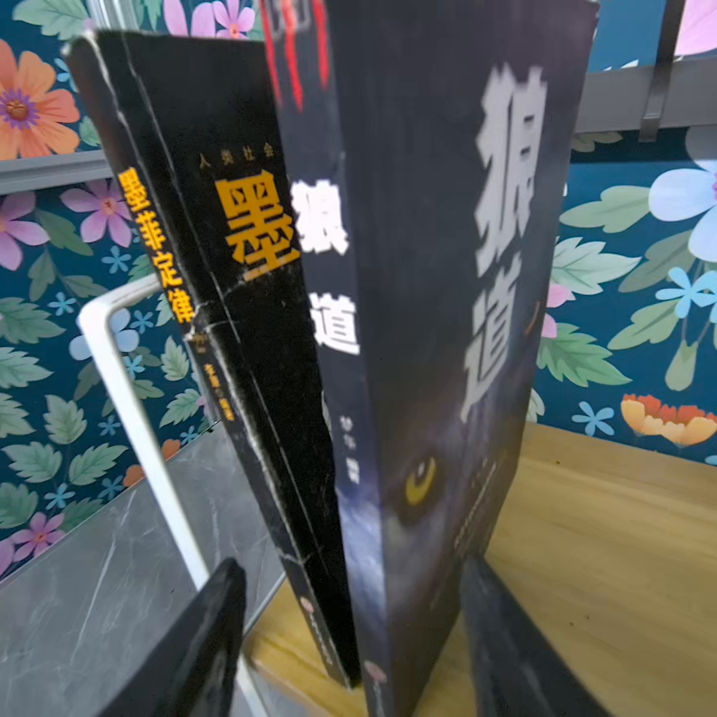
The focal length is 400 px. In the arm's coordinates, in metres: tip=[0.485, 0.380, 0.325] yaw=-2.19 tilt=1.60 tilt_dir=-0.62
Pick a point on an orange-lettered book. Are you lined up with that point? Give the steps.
Orange-lettered book: pixel (244, 311)
Where the gripper would land if it went straight down: (343, 576)
Error right in the image ≈ -0.025 m
Error up in the image ≈ 0.045 m
Image right, in the arm's axes = (cos(yaw), sin(yaw)) = (cos(-2.19), sin(-2.19)) = (-0.580, -0.814)
Image up, in the arm's axes = (-sin(yaw), cos(yaw)) = (0.814, -0.580)
Move = error right × image right + error up × image up = -0.025 × (-0.580, -0.814) + 0.045 × (0.814, -0.580) = (0.051, -0.006) m
Target = tip + move = (0.485, 0.380) + (0.051, -0.006) = (0.536, 0.374) m
Length of the move = √(0.051² + (-0.006)²) = 0.051 m
Lined up (within 0.02 m)? 0.051 ≥ 0.02, so no
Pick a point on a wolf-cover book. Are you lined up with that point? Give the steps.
Wolf-cover book: pixel (431, 279)
Where the gripper would land if it went straight down: (343, 576)
Error right in the image ≈ 0.025 m
Error up in the image ≈ 0.024 m
Image right, in the arm's axes = (cos(yaw), sin(yaw)) = (cos(-2.19), sin(-2.19)) = (-0.580, -0.814)
Image up, in the arm's axes = (-sin(yaw), cos(yaw)) = (0.814, -0.580)
Move = error right × image right + error up × image up = 0.025 × (-0.580, -0.814) + 0.024 × (0.814, -0.580) = (0.005, -0.034) m
Target = tip + move = (0.485, 0.380) + (0.005, -0.034) = (0.490, 0.346) m
Length of the move = √(0.005² + (-0.034)²) = 0.034 m
Lined up (within 0.02 m)? 0.034 ≥ 0.02, so no
